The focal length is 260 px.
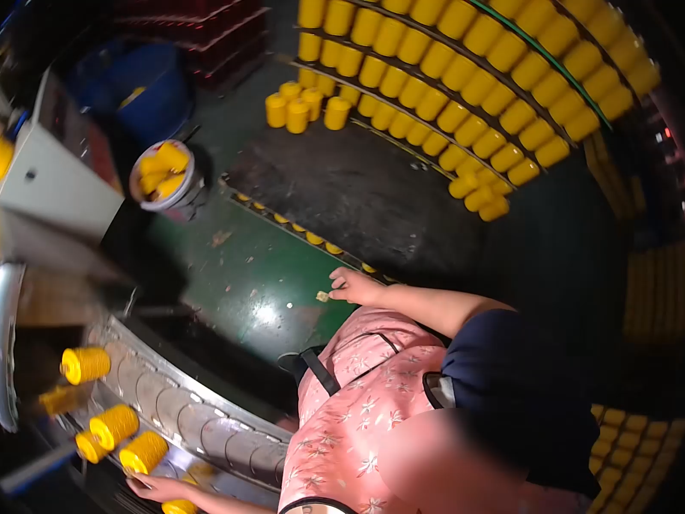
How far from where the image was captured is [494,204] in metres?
1.074

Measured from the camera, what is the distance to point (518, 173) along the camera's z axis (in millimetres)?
985

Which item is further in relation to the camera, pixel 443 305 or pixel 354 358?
pixel 354 358

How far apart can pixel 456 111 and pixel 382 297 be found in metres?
0.912

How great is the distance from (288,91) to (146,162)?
721mm

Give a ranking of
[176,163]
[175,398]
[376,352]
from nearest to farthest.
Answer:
1. [376,352]
2. [175,398]
3. [176,163]

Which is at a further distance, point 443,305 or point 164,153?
point 164,153

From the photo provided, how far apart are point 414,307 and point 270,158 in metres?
0.902

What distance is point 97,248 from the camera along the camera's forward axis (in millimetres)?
638

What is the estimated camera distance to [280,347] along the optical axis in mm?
1221

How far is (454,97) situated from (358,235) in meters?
0.706

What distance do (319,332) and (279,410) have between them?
0.594 meters

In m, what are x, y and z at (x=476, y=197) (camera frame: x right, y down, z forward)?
(0.641, -0.280, 1.115)

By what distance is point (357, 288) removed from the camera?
0.486 m

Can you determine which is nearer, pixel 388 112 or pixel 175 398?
pixel 175 398

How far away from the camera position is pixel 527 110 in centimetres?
71.3

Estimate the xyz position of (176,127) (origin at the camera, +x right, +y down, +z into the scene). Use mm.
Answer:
(-1012, -804, 1235)

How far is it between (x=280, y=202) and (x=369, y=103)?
620 mm

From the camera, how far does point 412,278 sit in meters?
1.115

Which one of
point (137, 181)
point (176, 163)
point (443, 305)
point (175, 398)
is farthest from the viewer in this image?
point (176, 163)

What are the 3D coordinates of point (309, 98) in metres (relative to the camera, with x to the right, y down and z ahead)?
(-0.136, -0.674, 0.960)

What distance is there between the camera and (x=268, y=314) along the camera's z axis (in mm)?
1262

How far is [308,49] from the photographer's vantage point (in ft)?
2.868
